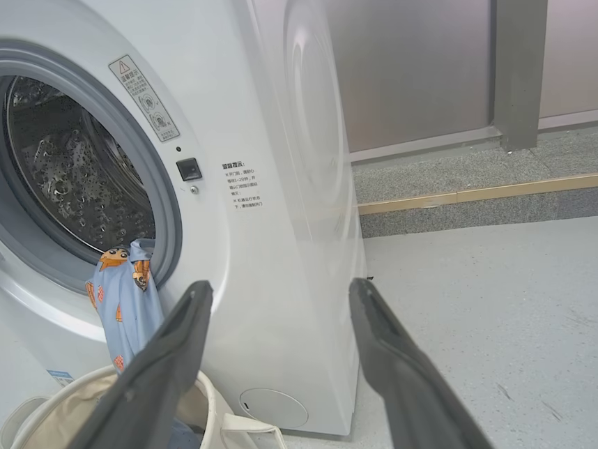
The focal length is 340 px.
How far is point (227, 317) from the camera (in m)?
0.446
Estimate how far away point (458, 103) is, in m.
1.084
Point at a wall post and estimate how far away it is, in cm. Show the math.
Position in the image: (516, 60)
Opposite edges: (490, 71), (542, 71)
Apparent span = 542 − 490 = 52 px
True span ≈ 13.9 cm
Depth = focal length × true span / apparent span = 340 × 13.9 / 52 = 90.9 cm
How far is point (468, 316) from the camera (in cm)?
71.8
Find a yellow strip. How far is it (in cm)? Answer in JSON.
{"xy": [534, 186], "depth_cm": 87.4}
